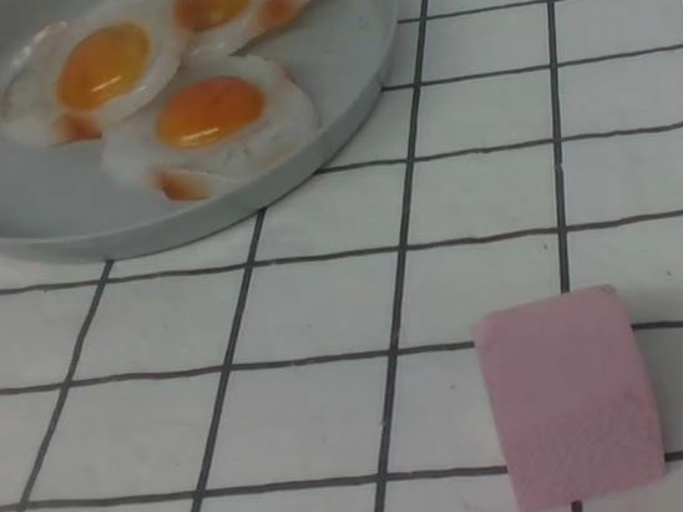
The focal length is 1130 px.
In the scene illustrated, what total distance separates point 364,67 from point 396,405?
5.73 inches

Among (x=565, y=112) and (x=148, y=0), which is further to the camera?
(x=148, y=0)

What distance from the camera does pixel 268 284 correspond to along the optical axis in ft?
1.123

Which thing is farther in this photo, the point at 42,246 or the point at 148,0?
the point at 148,0

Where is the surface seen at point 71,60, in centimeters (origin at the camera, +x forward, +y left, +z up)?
(43.4, 10.1, 7.4)

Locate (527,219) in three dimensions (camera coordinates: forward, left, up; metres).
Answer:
(0.332, -0.055, 0.011)

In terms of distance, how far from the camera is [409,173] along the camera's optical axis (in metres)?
0.361

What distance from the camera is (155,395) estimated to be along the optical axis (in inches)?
12.73

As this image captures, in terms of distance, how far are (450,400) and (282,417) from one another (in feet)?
0.150

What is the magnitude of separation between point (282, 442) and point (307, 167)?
102 mm

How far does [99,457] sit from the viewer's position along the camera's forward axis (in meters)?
0.313

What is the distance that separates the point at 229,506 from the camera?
0.952ft

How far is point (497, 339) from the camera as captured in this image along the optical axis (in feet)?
0.847

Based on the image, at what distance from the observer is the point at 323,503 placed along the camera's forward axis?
0.283 metres

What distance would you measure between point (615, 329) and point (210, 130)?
18.1 cm

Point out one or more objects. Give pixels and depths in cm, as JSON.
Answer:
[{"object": "pink block", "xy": [575, 398], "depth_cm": 24.4}]

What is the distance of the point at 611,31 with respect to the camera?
15.17 inches

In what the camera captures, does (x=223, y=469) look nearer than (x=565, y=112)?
Yes
